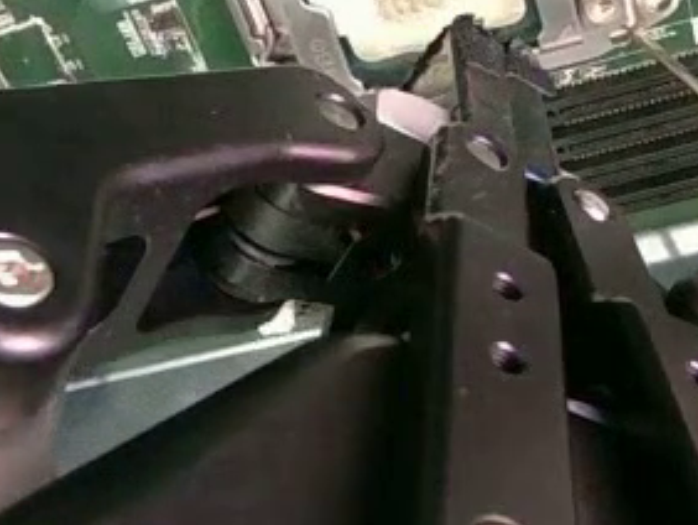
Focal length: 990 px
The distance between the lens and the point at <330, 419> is 7.8cm.
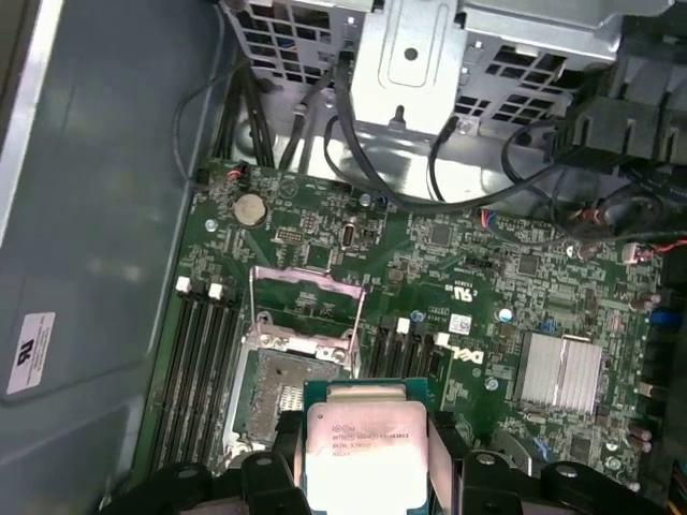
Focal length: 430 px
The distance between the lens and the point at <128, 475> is 26.5cm.
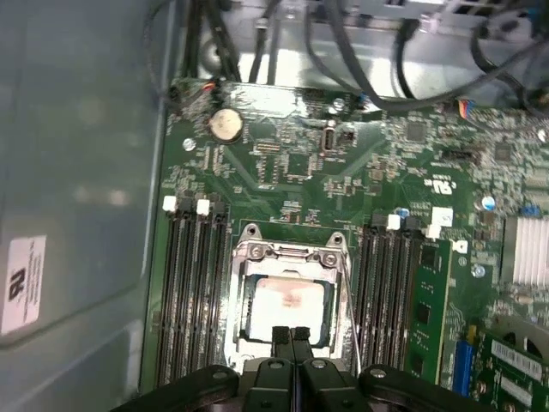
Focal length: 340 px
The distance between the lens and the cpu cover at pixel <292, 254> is 21.4cm.
